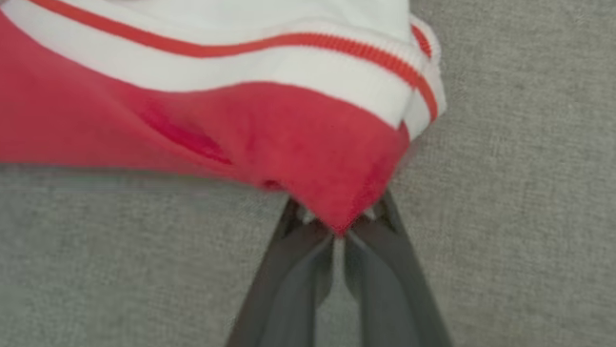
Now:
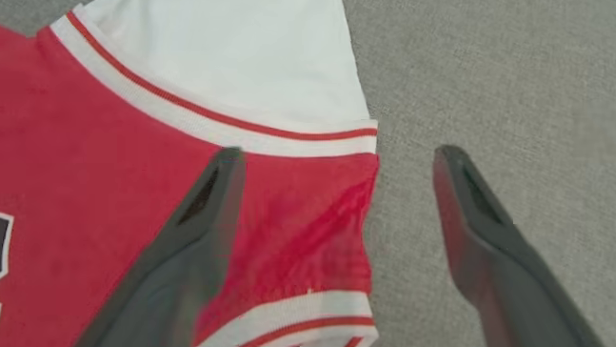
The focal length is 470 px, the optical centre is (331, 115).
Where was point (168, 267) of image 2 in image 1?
on the gripper
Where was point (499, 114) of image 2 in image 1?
out of view
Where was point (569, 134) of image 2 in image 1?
out of view
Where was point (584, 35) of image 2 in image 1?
out of view
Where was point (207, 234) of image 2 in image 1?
on the gripper
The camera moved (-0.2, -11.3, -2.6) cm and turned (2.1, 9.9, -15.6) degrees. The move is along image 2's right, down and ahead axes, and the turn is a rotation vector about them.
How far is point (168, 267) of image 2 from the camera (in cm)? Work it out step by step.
In image 1: it moves with the camera, so can't triangulate
Estimated depth: about 7.4 cm
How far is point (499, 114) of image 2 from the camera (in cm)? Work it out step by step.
In image 1: out of view, so can't triangulate
Estimated depth: about 25.3 cm
